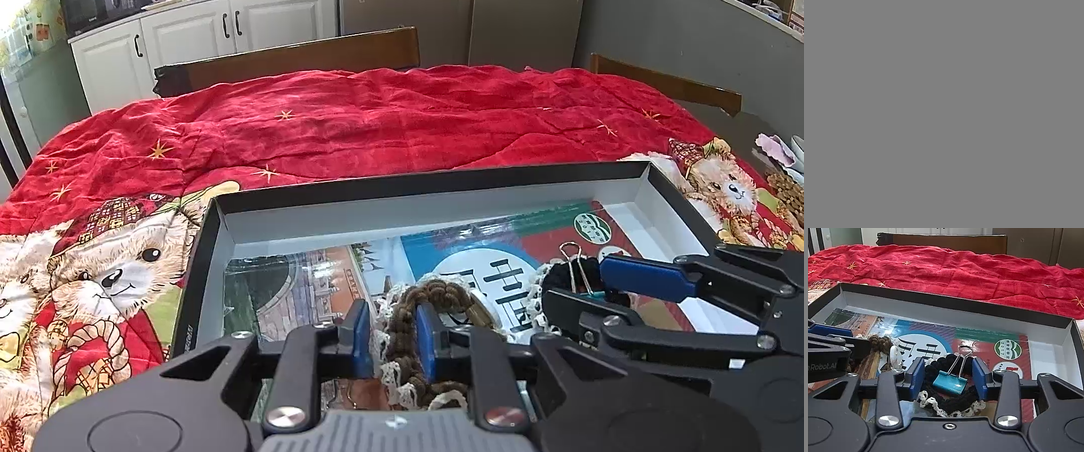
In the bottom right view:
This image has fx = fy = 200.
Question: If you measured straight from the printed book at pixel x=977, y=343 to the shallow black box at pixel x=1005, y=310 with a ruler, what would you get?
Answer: 4.8 centimeters

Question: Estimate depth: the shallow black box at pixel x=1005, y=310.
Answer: 21.9 centimeters

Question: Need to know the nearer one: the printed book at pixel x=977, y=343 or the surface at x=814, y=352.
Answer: The surface at x=814, y=352

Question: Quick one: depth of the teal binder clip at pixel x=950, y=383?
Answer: 16.3 centimeters

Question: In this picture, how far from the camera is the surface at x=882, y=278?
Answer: 36.3 centimeters

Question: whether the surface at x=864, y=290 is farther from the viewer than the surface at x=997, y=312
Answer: Yes

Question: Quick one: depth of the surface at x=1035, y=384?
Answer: 8.8 centimeters

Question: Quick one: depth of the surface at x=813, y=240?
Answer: 140.4 centimeters

